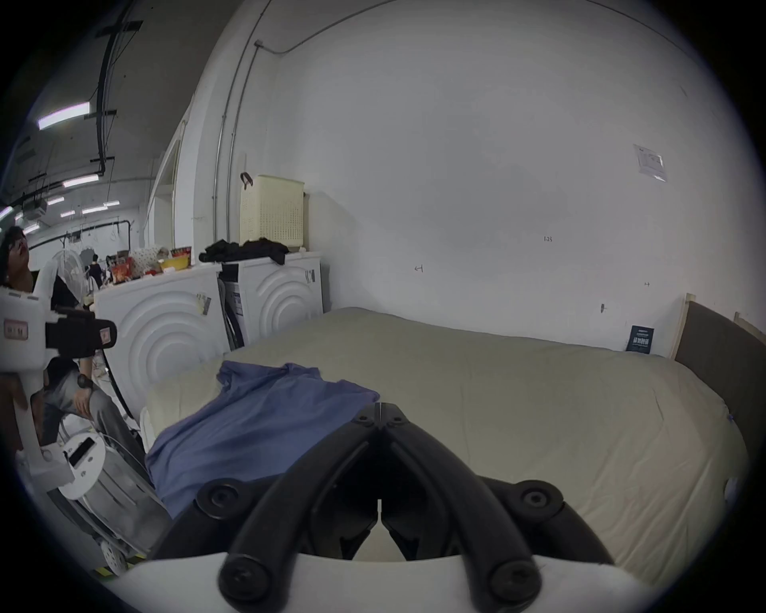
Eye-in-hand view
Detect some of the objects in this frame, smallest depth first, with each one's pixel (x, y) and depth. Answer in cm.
- blue cloth: [262, 419], 43.7 cm
- black cloth: [222, 250], 99.5 cm
- white washing machine: [264, 297], 100.0 cm
- beige plastic laundry basket: [271, 208], 115.3 cm

